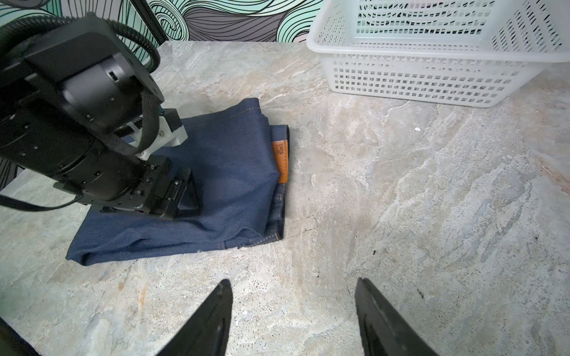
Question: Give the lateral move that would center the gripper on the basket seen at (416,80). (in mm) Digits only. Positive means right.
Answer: 201

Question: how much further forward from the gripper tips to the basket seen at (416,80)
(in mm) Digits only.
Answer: 284

